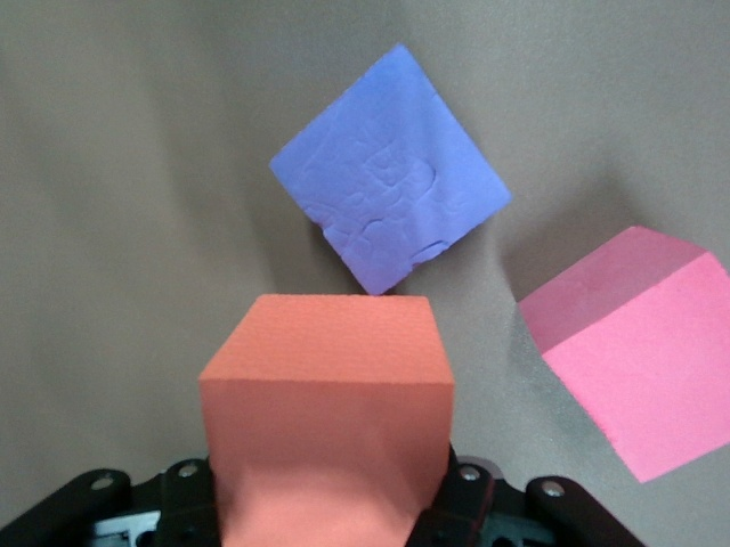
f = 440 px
1. How about the purple block @ (383, 170), does it exceed 2.4 cm across?
yes
